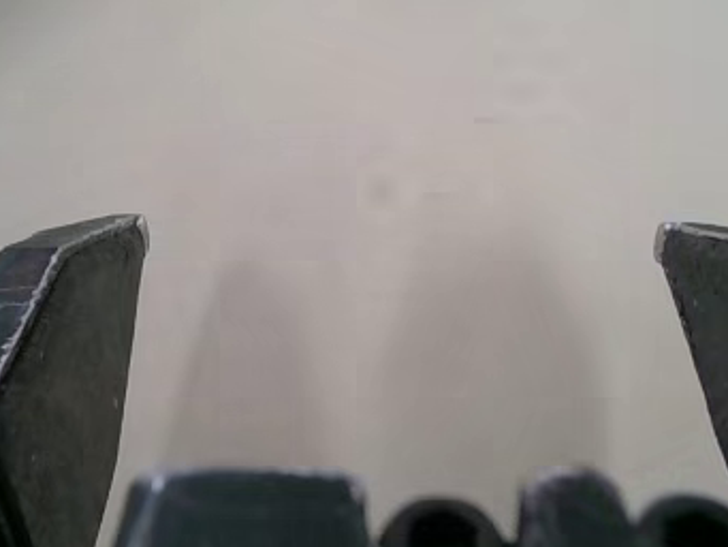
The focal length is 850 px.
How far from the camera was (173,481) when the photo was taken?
53 mm

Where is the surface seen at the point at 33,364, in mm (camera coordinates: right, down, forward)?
(-26, 7, 66)

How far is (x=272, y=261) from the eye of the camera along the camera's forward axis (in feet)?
0.437

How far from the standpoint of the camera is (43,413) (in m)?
0.068

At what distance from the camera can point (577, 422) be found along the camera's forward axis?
112 mm

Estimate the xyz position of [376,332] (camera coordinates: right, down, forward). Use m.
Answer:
(0.002, 0.008, 0.125)

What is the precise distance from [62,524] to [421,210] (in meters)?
0.083

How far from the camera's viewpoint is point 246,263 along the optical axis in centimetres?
13.3

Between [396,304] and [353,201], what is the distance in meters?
0.022

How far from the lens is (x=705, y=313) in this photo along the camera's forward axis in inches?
3.70

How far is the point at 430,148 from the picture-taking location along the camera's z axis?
0.147m

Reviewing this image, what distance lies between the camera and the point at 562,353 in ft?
0.391

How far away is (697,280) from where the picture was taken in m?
0.096

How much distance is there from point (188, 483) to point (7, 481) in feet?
0.055

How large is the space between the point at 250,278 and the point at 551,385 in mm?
48

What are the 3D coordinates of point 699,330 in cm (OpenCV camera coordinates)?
(3.8, 0.6, 9.6)
